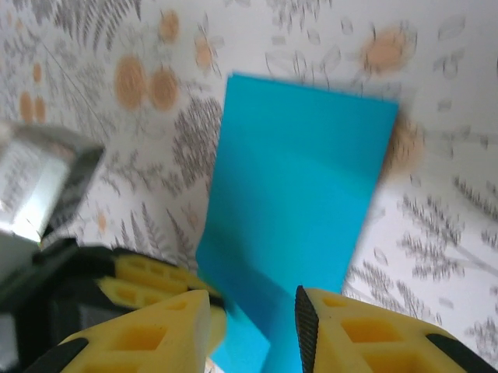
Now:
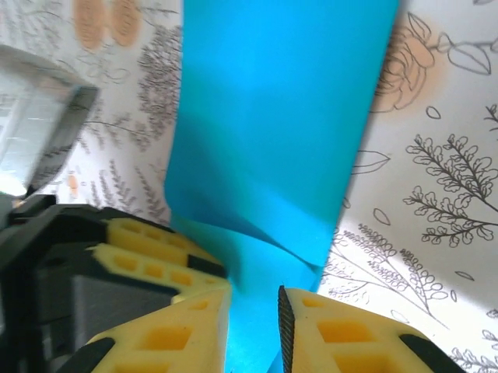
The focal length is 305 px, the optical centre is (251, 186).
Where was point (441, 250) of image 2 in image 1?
[427, 284]
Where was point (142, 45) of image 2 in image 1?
[178, 110]
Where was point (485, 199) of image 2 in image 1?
[457, 243]
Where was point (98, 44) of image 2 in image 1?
[136, 105]
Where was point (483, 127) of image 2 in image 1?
[452, 192]
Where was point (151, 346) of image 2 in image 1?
on the gripper
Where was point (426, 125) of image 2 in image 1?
[411, 189]
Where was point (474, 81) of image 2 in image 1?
[443, 160]
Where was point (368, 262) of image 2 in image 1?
[371, 293]
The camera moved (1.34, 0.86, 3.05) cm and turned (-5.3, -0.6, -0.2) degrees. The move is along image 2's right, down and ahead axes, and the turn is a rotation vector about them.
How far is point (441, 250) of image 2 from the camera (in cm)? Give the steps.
Same point in image 1: (427, 284)
Lens distortion: small
Corrected for the turn = (427, 284) rotated by (5.3, 0.6, 0.2) degrees = (427, 255)
Disparity in x = 427 - 441 = -14 px
Pixels from centre = 427 - 251 = 176 px
Depth = (focal length * move right - pixels from centre * move ahead) / disparity = (305 * 1.34 - 176 * 3.05) / (-14) = (408.7 - 536.8) / (-14) = -128.1 / (-14) = 9.2 cm
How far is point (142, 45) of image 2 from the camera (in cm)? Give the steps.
Same point in image 1: (178, 110)
Lens distortion: small
Corrected for the turn = (178, 110) rotated by (5.3, 0.6, 0.2) degrees = (180, 79)
Disparity in x = 180 - 142 = 38 px
Pixels from centre = 180 - 251 = -71 px
Depth = (focal length * move right - pixels from centre * move ahead) / disparity = (305 * 1.34 - (-71) * 3.05) / 38 = (408.7 - (-216.55)) / 38 = 625.25 / 38 = 16.5 cm
